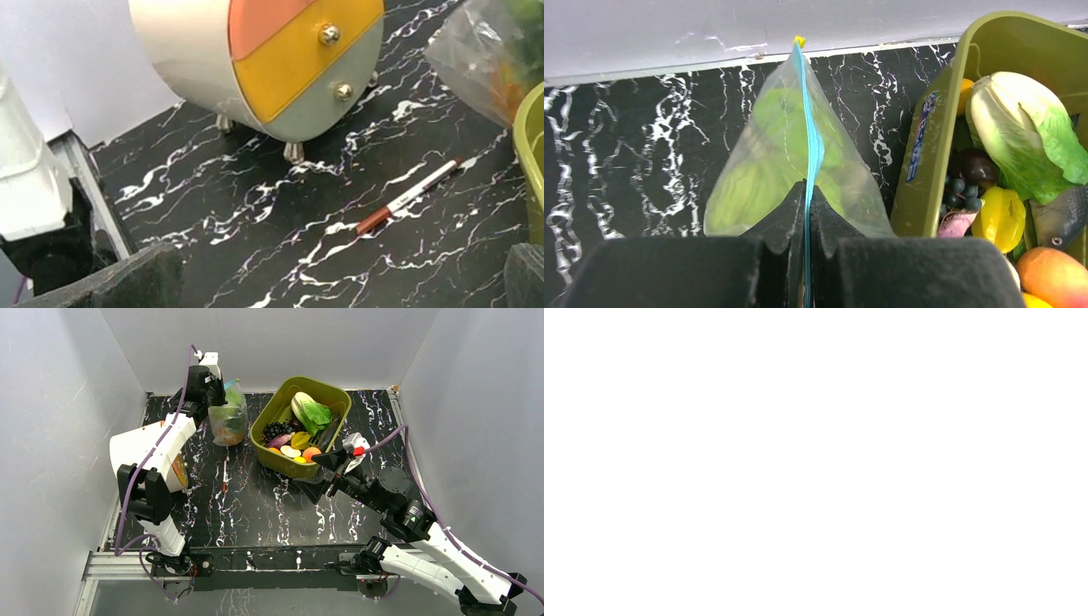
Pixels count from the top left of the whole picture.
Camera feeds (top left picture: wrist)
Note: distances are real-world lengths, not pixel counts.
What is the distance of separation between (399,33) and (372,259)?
0.389 metres

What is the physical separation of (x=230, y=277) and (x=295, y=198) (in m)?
0.115

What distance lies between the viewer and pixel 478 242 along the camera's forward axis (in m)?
0.510

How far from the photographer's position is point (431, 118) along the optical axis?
2.141ft

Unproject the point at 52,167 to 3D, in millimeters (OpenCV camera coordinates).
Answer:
(-179, 12, 498)

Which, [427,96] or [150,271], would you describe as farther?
[427,96]

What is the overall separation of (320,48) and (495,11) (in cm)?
20.6

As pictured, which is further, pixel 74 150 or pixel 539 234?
pixel 74 150

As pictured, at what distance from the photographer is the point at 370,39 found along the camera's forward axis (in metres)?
0.659

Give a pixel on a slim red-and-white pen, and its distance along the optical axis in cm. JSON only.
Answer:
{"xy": [406, 196], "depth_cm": 57.2}

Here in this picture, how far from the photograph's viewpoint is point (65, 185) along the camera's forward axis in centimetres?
51.3

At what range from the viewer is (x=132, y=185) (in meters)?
0.735

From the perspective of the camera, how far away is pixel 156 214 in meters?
0.683

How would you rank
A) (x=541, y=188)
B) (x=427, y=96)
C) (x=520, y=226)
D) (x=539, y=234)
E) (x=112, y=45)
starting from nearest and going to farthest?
(x=541, y=188) < (x=539, y=234) < (x=520, y=226) < (x=427, y=96) < (x=112, y=45)

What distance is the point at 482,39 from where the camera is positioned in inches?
17.96

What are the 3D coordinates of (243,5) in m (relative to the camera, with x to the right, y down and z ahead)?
(-0.023, -0.132, 0.516)

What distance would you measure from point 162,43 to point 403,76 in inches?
12.18

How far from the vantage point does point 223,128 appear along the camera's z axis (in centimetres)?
75.0
